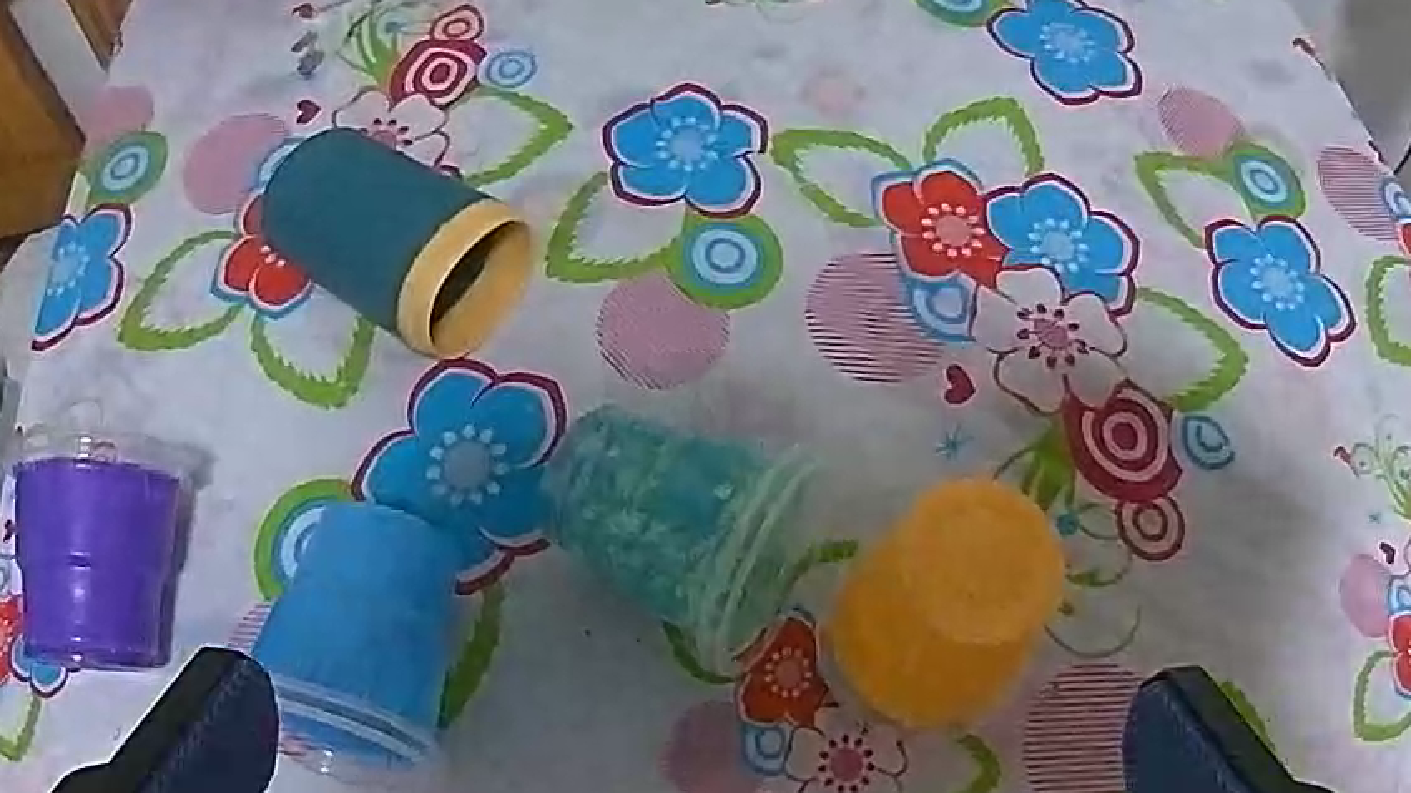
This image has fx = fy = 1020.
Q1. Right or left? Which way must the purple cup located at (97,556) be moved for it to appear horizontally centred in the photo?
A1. right

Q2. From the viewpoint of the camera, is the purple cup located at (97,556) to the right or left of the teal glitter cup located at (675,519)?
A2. left

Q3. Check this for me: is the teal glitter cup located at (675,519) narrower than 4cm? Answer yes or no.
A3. no

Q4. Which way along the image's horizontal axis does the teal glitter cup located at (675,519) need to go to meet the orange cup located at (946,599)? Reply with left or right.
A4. right

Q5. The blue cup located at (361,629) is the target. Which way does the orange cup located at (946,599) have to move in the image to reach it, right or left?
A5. left

